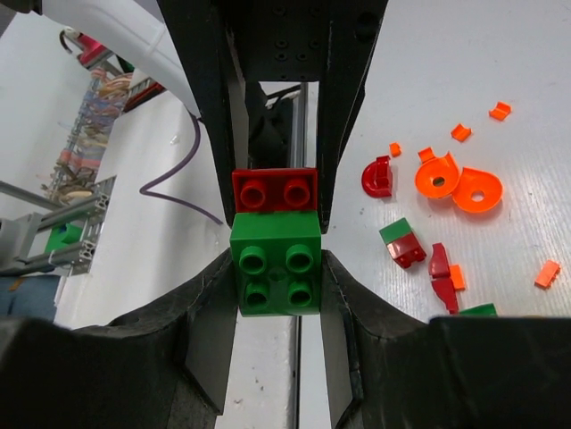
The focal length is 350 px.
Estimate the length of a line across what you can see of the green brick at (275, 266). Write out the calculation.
Actual span ~ 4.0 cm
Edges: (275, 212), (275, 315)
Apparent span = 315 - 212 = 103 px
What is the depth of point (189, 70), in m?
0.123
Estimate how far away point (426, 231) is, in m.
0.392
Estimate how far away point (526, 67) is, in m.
0.406
